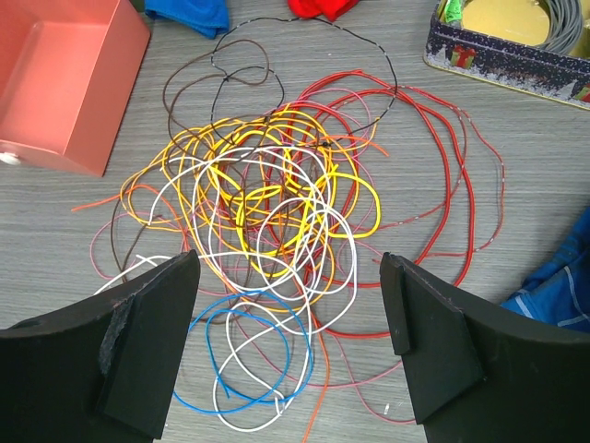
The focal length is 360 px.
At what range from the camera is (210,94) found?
1.296 feet

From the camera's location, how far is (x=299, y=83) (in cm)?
37.9

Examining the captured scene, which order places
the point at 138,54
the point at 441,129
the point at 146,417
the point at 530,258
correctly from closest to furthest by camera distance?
the point at 146,417, the point at 530,258, the point at 441,129, the point at 138,54

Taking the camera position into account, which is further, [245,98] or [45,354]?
[245,98]

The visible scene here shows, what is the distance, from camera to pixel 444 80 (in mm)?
352

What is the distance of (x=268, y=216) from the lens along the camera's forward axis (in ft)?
1.053

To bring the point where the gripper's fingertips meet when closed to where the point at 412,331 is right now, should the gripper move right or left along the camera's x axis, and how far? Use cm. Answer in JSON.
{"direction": "right", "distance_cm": 4.1}

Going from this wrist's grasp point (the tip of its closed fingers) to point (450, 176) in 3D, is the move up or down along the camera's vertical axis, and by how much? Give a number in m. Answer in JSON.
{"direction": "up", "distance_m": 0.058}

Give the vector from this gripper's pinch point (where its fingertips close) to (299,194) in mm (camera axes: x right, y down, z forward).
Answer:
(5, -43, 186)

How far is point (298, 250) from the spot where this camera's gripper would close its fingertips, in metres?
0.170

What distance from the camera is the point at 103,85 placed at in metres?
0.369

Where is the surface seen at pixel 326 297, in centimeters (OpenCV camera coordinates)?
(2.7, 6.8, 32.0)

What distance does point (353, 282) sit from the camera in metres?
0.319

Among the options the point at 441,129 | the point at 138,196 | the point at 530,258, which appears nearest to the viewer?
the point at 530,258

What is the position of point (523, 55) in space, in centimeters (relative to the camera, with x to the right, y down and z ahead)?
(18.8, -13.7, 29.6)

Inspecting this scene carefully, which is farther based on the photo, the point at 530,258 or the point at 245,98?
the point at 245,98

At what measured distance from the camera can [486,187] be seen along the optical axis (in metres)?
0.321

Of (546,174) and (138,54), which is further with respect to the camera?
(138,54)

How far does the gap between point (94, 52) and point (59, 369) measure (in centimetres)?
48.5

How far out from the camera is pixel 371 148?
1.142 feet

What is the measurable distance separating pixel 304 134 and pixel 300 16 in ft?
0.464

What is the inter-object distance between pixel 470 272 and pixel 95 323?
29.9cm

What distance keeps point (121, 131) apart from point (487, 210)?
387 mm

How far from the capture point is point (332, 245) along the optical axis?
0.329 metres

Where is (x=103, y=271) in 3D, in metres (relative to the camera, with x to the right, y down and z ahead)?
(-0.196, 0.052, 0.365)

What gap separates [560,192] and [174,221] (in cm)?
35.6

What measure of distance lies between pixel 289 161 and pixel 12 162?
0.980 ft
